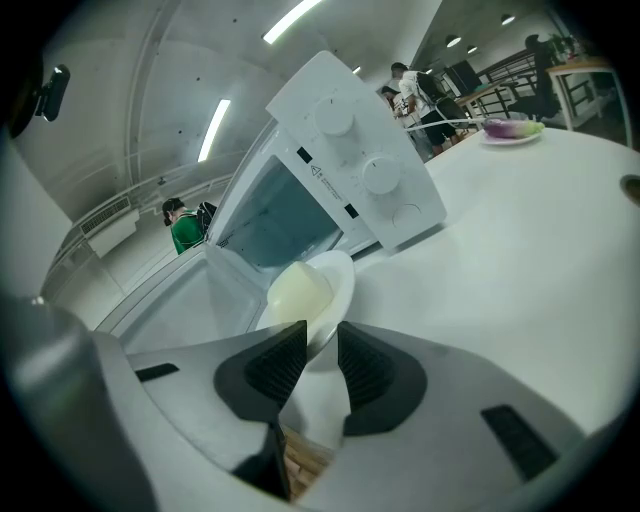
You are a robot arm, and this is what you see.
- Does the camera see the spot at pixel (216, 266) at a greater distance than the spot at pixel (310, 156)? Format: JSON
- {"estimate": true}
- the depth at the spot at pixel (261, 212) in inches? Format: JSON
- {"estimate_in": 19.9}
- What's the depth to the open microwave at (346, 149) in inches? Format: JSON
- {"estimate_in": 5.5}
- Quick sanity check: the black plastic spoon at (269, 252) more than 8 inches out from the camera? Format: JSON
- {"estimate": null}
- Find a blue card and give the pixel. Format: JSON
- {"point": null}
